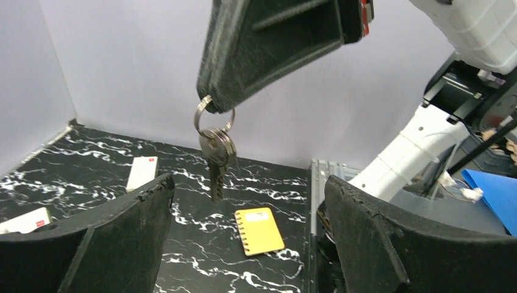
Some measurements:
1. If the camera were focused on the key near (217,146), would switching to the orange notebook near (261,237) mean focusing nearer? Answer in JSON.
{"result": "no"}
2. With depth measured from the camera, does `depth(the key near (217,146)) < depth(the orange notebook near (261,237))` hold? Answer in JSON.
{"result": "yes"}
